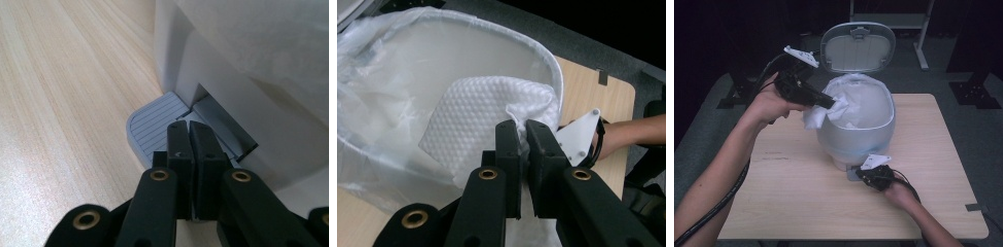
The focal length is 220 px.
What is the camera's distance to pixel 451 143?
15.4 centimetres

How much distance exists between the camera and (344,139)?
167 millimetres

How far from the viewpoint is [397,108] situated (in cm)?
28.7

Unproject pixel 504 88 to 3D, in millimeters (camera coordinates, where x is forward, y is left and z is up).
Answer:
(146, -2, 23)

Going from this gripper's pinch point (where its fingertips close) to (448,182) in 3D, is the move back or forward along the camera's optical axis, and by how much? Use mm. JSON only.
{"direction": "forward", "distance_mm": 44}

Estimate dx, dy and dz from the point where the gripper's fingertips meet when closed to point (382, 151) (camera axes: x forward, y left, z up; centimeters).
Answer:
(5.2, 9.8, -1.4)

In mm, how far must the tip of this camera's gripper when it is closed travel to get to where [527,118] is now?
26

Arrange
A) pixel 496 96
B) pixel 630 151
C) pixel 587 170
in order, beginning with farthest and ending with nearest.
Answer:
pixel 630 151 → pixel 496 96 → pixel 587 170

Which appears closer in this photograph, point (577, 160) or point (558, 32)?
point (577, 160)

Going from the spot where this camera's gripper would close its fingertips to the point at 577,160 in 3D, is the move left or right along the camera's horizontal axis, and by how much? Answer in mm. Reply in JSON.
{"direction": "right", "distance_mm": 88}

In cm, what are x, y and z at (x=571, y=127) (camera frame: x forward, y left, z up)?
(28.8, -9.1, -0.5)

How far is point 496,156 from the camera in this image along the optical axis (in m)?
0.080

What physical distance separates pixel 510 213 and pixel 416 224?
36 mm

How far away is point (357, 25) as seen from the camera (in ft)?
0.669

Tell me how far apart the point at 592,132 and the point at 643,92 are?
1329 millimetres

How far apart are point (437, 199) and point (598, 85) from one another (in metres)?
0.491

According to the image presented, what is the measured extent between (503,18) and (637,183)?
1306mm

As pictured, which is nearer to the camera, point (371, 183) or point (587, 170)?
point (587, 170)

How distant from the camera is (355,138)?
0.563 ft

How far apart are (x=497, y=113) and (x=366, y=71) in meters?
0.152

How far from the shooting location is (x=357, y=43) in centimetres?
20.2

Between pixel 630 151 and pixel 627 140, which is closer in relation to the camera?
pixel 627 140

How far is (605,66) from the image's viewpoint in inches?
55.86

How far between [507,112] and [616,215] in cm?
9.0

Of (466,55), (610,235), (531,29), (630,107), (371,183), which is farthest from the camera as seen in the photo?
(531,29)

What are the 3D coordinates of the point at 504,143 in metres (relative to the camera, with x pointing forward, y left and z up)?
(0.088, -0.001, -0.008)

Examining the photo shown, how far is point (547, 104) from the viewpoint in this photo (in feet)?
0.453
